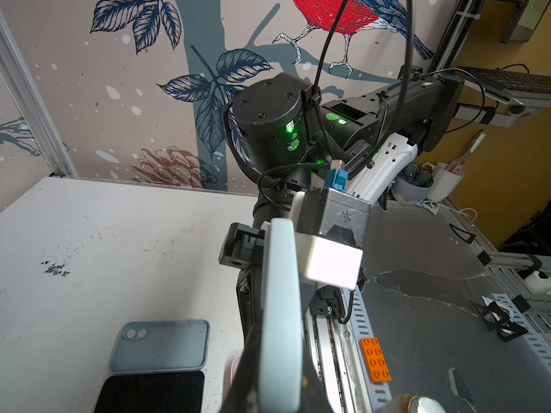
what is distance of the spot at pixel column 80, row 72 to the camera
Maybe 0.556 m.

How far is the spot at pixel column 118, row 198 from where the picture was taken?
That's 0.646 m.

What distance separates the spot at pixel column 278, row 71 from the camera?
It's 0.552 m away.

